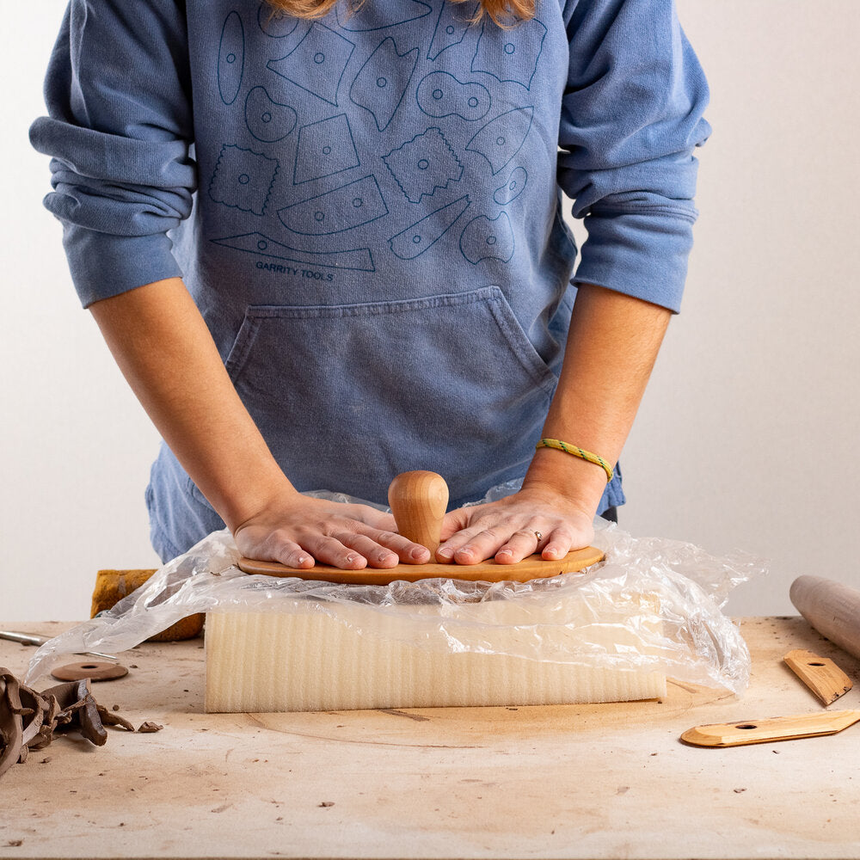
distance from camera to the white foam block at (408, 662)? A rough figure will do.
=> 1.07 m
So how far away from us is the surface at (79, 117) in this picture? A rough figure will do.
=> 1.24 m
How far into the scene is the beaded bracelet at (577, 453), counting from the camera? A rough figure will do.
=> 1.28 m
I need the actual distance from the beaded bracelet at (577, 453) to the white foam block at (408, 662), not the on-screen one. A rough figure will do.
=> 0.29 m
